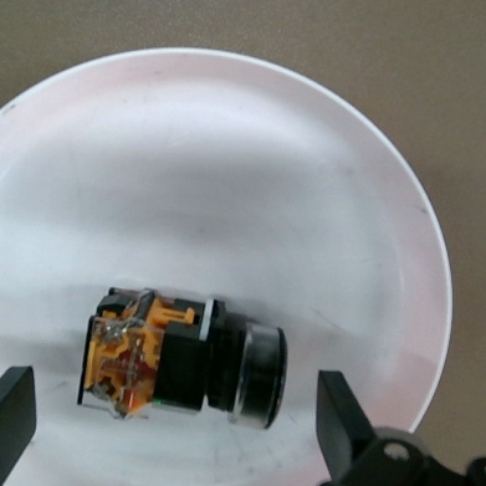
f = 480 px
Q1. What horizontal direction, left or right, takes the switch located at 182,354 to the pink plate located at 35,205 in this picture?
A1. left

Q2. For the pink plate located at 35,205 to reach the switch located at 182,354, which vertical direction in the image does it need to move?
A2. down

